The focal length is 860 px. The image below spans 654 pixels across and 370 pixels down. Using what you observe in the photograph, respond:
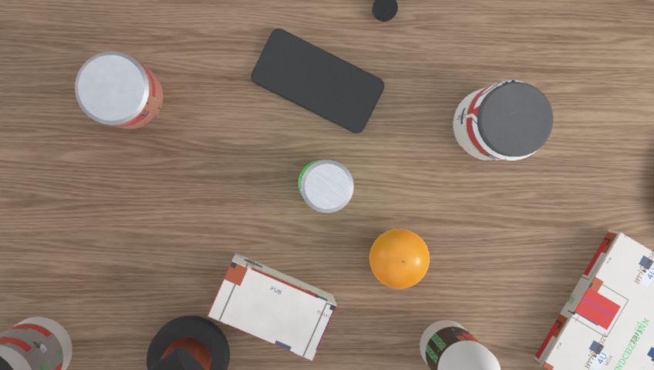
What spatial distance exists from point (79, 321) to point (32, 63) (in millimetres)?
296

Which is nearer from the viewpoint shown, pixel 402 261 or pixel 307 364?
pixel 402 261

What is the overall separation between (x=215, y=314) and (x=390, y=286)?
7.67 inches

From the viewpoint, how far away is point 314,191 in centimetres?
85.0

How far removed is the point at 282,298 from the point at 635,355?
1.343ft

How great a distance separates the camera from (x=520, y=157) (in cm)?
88.8

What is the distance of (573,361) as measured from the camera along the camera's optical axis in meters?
0.968

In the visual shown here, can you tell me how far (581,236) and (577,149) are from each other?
10.2 cm

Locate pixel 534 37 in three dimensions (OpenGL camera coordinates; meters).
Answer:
(0.241, 0.171, -0.993)

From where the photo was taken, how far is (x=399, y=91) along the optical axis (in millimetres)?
986

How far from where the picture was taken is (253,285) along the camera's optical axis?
2.972 ft

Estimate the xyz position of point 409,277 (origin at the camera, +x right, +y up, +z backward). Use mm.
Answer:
(90, -101, -935)

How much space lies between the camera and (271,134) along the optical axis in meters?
0.980

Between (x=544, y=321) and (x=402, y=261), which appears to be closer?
(x=402, y=261)

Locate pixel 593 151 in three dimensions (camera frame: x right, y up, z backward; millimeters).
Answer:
(311, 39, -1000)

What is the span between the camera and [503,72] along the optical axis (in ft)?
3.254

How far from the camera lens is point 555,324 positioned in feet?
3.266

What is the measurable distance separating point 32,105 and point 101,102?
0.148 m

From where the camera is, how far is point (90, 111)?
2.822 ft

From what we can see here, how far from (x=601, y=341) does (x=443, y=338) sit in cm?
19.3
